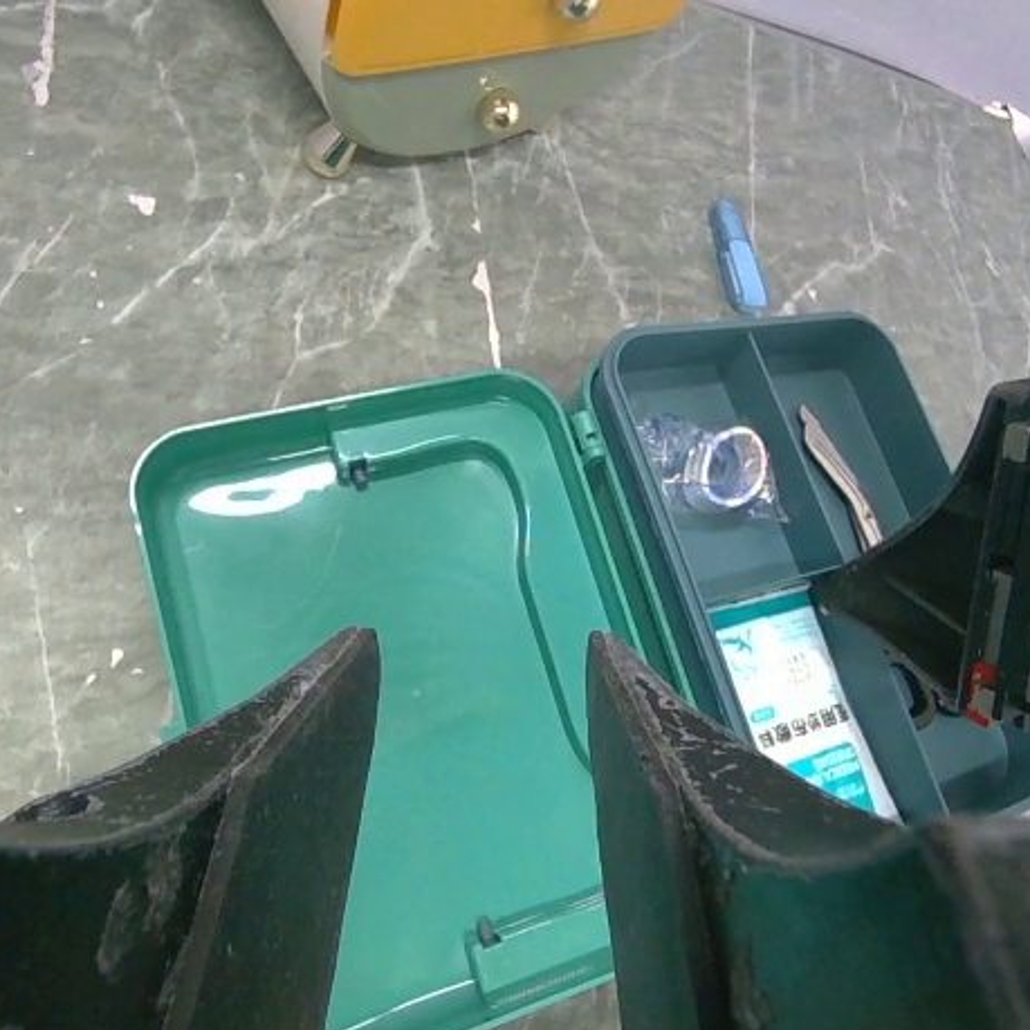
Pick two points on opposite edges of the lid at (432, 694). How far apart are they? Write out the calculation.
Real size ~ 21.8 cm
Edges: (325, 403), (546, 1001)
Size in the image = sqrt((546 - 325)**2 + (1001 - 403)**2) = 638 px
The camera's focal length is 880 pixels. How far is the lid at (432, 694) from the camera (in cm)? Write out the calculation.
Depth = focal length * real size / size in the image = 880 * 21.8 / 638 = 30.1 cm
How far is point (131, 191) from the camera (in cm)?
42.1
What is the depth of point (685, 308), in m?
0.560
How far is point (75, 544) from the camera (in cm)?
35.9
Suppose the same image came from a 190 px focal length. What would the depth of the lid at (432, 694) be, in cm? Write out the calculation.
Depth = focal length * real size / size in the image = 190 * 21.8 / 638 = 6.5 cm
